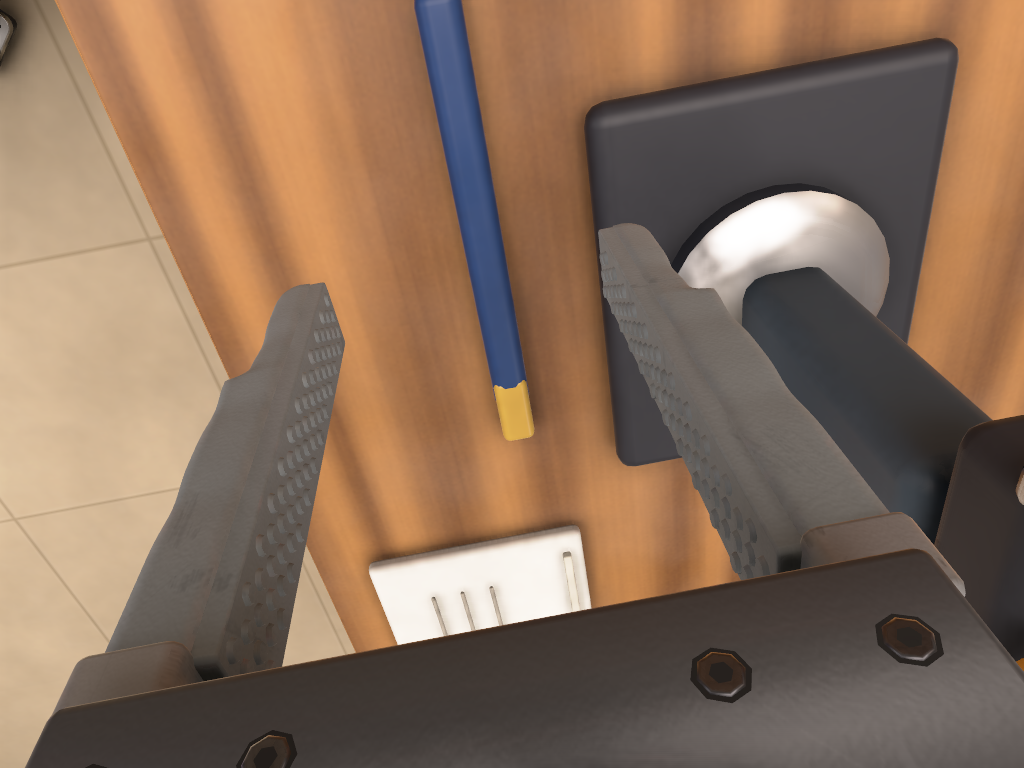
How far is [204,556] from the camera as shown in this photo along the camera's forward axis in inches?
3.58

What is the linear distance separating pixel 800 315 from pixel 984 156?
0.11 meters

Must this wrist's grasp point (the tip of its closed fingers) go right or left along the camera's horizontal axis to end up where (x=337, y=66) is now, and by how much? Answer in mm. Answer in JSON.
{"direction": "left", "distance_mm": 43}

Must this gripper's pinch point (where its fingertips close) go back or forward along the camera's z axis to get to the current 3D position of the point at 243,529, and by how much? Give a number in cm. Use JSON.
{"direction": "back", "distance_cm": 7.1}

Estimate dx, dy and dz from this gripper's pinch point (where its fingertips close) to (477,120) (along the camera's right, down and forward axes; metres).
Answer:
(0.000, -0.059, 0.053)

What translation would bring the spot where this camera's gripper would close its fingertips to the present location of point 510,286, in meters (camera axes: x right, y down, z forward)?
(0.010, -0.012, 0.088)

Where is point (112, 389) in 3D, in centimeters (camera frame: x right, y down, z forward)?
(-64.9, 0.9, 114.5)

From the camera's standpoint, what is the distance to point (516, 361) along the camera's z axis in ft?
0.88

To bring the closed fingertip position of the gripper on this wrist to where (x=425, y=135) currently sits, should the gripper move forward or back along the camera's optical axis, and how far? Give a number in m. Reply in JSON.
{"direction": "forward", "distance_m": 0.062}

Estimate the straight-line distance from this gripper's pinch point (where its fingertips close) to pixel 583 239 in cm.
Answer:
9.9

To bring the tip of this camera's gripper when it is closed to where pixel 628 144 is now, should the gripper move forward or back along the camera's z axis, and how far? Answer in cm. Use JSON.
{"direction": "forward", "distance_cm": 5.6}

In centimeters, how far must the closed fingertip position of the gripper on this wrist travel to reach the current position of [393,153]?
8.8

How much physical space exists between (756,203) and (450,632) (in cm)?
24.7

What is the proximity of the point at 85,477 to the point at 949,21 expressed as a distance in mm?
1373

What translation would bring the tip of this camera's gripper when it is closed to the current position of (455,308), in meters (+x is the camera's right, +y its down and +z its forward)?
(-0.011, -0.005, 0.097)

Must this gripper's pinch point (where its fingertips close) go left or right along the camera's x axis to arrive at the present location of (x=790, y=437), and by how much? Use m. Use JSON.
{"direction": "right", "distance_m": 0.047}

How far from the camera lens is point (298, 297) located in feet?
0.51

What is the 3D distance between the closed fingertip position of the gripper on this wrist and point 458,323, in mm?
101

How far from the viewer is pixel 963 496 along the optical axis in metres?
0.14

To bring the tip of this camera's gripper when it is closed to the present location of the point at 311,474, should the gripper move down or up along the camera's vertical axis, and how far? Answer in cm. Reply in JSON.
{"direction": "down", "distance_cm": 3.9}
